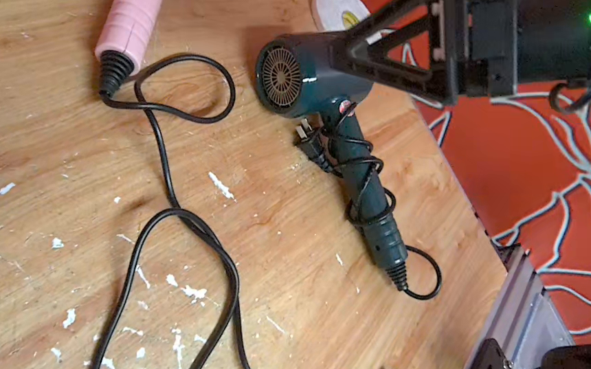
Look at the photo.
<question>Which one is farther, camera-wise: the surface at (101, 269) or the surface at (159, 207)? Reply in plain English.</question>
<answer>It would be the surface at (159, 207).</answer>
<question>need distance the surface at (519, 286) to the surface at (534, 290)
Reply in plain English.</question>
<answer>Roughly 4.4 centimeters in a straight line.</answer>
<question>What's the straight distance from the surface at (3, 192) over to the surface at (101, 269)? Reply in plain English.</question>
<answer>The distance is about 8.6 centimeters.</answer>
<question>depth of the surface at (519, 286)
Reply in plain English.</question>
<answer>About 69.4 centimeters.</answer>
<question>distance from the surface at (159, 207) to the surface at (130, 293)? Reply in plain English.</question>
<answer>About 8.0 centimeters, straight-line.</answer>
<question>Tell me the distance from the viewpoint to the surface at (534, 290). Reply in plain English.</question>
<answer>72.0 centimeters from the camera.</answer>
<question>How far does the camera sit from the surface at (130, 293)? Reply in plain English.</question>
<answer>That's 35.3 centimeters.</answer>
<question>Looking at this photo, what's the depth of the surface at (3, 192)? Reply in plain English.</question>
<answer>32.1 centimeters, roughly.</answer>
